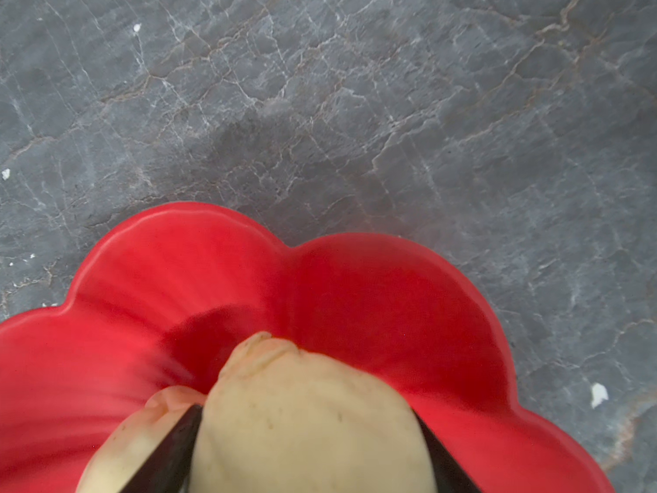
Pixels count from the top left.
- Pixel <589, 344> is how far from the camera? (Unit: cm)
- About 14.9 cm
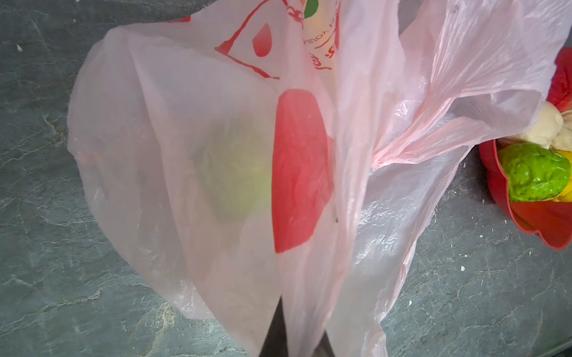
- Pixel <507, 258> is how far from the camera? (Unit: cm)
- About 32.8 cm
